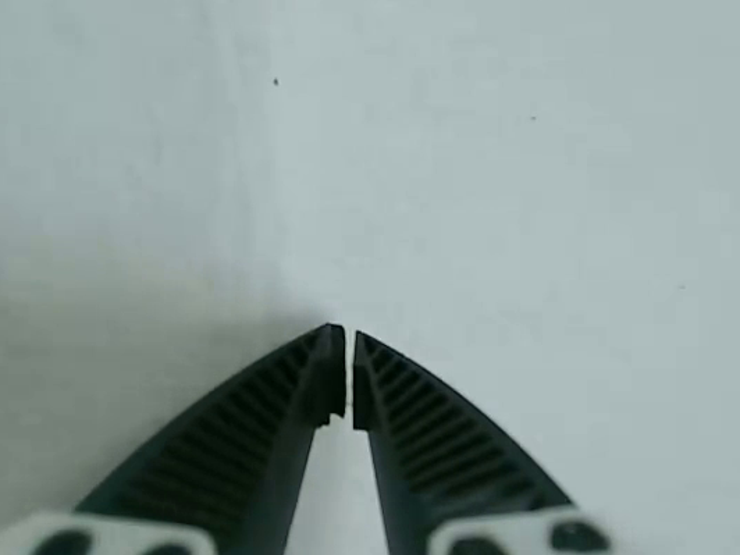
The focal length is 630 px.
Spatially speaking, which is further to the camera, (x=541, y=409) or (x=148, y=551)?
(x=541, y=409)

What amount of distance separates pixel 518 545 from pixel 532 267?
3.31 inches

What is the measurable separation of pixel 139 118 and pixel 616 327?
0.394 ft

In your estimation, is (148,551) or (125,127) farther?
(125,127)

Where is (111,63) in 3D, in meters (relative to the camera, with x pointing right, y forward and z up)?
(-0.049, 0.118, 0.040)

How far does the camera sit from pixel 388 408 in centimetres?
10.7

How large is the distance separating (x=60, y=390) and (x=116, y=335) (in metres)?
0.013

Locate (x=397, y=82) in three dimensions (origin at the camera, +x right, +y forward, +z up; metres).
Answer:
(0.006, 0.137, 0.043)

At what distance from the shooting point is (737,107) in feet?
0.551

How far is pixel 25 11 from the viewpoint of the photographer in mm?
113

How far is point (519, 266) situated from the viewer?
0.485 ft

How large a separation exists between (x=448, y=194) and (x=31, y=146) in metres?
0.084

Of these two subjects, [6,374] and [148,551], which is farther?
[6,374]

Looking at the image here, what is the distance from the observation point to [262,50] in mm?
127

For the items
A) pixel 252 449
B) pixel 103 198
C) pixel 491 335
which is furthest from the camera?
pixel 491 335

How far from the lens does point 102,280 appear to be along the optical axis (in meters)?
0.119

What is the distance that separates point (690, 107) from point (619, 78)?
0.024 meters

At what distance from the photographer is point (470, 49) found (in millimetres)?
142

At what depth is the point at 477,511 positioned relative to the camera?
0.087 metres

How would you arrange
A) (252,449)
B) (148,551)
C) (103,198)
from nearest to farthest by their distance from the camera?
(148,551), (252,449), (103,198)

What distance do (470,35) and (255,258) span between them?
0.232 ft

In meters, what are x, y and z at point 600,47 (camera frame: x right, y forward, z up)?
(0.057, 0.153, 0.057)

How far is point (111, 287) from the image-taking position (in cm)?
12.0
